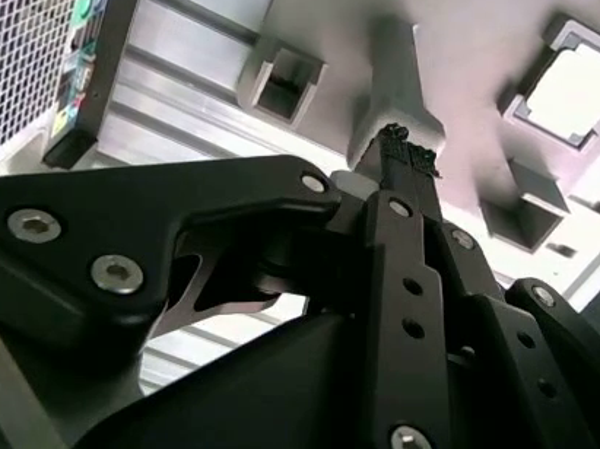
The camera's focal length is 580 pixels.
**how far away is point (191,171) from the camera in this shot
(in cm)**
~10.2 cm

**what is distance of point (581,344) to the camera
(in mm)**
~104 mm

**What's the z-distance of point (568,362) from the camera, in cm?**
~10.3 cm

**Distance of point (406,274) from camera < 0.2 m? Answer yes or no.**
yes

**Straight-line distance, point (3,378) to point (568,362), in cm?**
~9.0 cm

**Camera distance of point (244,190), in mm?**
~104 mm

